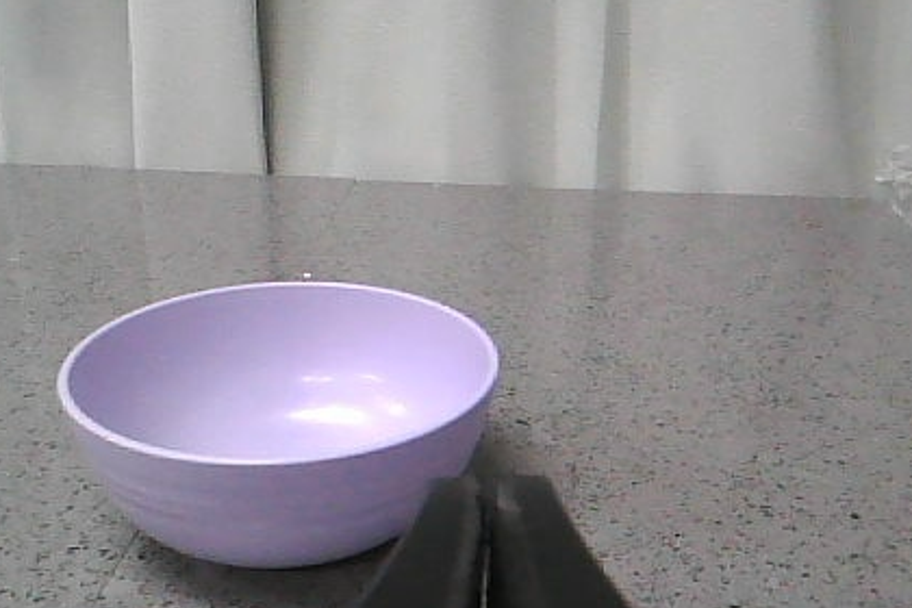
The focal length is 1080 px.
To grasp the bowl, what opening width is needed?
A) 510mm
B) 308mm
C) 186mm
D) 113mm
D
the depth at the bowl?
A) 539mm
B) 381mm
B
